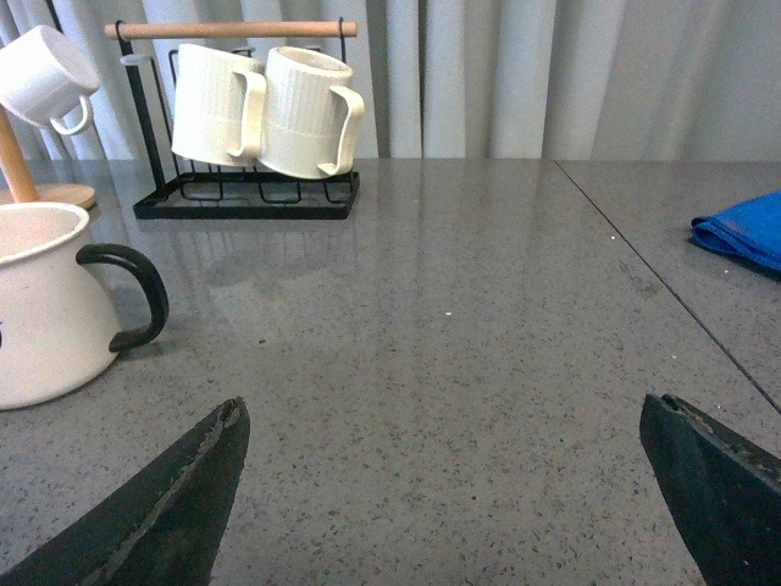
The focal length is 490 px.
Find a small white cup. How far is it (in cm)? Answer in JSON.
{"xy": [221, 86], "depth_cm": 42.7}
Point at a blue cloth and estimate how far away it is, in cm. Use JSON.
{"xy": [745, 231], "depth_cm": 39.7}
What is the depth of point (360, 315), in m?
0.34
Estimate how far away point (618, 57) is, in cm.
64.7
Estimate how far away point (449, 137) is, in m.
0.71
